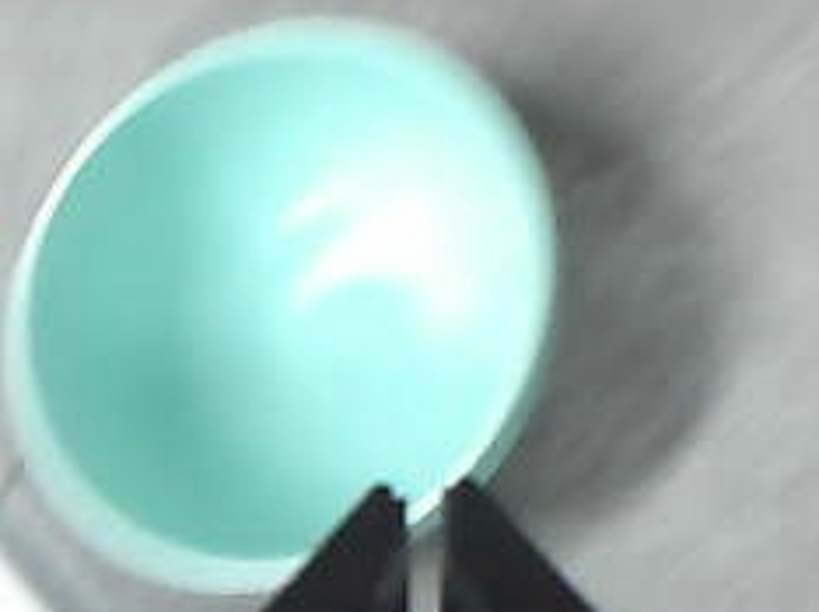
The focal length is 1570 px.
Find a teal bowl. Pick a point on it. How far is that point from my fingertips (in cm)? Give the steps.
Where the fingertips would meet: at (429, 534), depth ≈ 12.3 cm
Teal bowl: at (285, 299), depth ≈ 38.1 cm
Forward = object depth - fingertip depth = 38.1 - 12.3 = 25.8 cm
Right of the fingertips ≈ -3.3 cm
Down from the fingertips ≈ 0.5 cm
Distance = sqrt(forward^2 + right^2 + down^2) = sqrt(25.8^2 + (-3.3)^2 + 0.5^2) = 26.0 cm
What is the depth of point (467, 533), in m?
0.11
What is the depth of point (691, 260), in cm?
35.6
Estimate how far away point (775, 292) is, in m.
0.35
